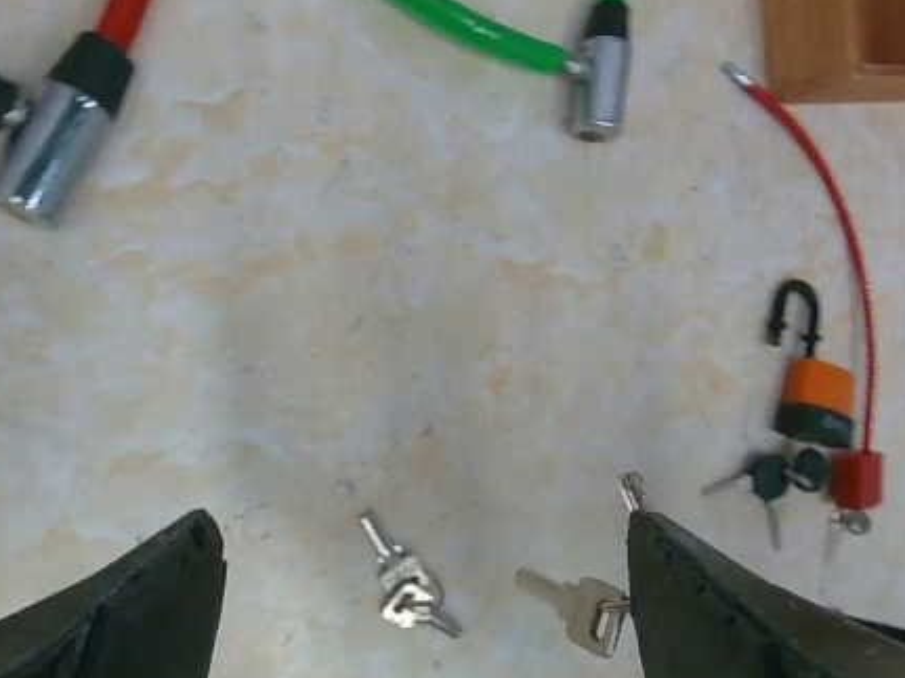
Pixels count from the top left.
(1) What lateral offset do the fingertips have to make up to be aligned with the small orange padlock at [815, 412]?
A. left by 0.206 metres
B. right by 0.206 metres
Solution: B
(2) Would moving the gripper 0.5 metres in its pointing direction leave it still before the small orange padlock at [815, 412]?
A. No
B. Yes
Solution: A
